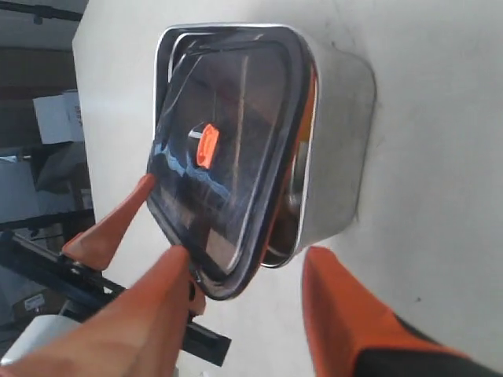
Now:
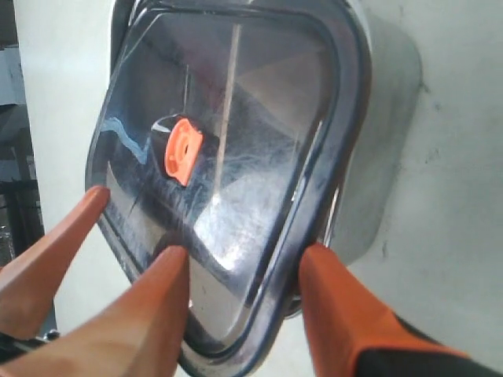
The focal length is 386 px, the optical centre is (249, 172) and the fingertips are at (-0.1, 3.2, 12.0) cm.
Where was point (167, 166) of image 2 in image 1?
[197, 159]
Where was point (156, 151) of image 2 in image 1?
[190, 150]
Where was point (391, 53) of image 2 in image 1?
[344, 73]
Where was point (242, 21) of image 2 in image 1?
[249, 53]
